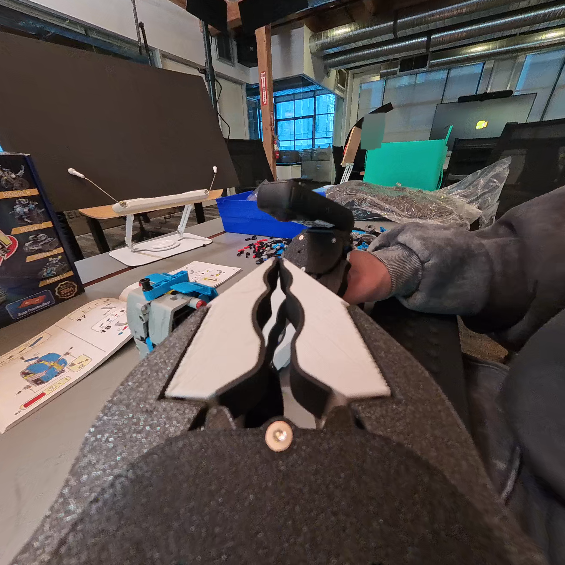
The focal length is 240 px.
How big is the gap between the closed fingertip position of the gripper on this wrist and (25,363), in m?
0.339

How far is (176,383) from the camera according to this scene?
6.6 cm

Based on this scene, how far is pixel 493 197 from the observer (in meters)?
0.811

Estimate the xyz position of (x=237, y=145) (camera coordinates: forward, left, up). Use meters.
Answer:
(1.767, 0.332, 1.023)

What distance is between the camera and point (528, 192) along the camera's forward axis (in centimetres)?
106.0

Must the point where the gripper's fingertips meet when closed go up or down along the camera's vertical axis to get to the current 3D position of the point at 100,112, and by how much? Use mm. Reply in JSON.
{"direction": "up", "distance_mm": 316}

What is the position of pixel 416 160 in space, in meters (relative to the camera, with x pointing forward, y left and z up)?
(1.270, -0.720, 0.654)

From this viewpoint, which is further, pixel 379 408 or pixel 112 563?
pixel 379 408

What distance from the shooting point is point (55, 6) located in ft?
8.629

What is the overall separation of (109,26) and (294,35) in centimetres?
329.8

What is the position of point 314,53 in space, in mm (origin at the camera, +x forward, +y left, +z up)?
(4930, -670, 4765)

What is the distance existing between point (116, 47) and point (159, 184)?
4620 mm

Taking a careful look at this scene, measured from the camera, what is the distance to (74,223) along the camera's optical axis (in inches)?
114.54

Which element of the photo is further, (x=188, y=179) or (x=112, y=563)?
(x=188, y=179)

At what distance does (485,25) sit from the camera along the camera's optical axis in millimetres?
3916

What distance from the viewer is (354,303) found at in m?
0.263

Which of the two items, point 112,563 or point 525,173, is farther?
point 525,173

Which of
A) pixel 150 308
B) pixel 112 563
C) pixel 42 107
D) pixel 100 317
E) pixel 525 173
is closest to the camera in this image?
pixel 112 563

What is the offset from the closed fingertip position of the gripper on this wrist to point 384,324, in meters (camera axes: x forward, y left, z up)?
(0.136, -0.124, -0.066)

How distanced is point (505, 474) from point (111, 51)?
5272 millimetres

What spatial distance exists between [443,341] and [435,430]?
0.816ft

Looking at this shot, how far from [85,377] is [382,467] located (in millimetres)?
324

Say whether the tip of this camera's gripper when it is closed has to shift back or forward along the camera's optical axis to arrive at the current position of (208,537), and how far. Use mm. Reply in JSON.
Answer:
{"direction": "back", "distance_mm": 114}

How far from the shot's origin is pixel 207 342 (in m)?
0.079

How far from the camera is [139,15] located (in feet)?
10.895

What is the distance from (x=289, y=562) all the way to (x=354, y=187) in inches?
37.35

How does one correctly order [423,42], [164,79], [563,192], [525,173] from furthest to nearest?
[423,42]
[525,173]
[164,79]
[563,192]
